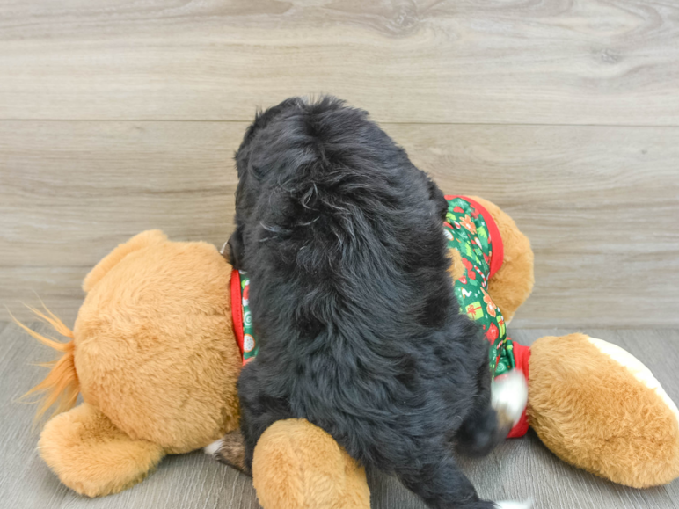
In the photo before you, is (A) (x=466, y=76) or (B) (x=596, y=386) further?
(A) (x=466, y=76)

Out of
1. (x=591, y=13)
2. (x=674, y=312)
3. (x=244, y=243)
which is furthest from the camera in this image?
(x=674, y=312)

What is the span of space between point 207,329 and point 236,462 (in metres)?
0.17

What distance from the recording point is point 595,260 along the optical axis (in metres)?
0.97

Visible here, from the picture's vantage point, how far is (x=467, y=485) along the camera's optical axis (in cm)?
57

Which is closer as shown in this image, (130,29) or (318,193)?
(318,193)

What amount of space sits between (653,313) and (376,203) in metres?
0.70

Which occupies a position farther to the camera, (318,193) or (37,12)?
(37,12)

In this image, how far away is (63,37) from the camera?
853 mm

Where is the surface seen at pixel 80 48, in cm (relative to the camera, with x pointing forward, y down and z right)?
(86, -30, -38)

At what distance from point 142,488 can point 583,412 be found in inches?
21.3

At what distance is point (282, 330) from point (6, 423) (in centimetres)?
51

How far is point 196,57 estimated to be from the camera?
2.79 ft

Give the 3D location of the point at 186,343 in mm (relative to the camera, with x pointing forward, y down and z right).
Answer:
(692, 105, -181)

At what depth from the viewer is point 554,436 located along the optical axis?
0.71 metres

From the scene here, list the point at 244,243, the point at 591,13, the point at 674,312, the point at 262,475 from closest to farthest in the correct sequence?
1. the point at 262,475
2. the point at 244,243
3. the point at 591,13
4. the point at 674,312

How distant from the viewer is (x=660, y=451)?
0.64 m

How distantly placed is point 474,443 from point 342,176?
1.05 ft

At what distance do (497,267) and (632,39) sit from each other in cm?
39

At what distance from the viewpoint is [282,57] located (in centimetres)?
85

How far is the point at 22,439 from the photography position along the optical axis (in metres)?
0.80

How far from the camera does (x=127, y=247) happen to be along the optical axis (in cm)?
84

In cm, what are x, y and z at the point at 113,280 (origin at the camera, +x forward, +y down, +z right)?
(75, 3, -29)
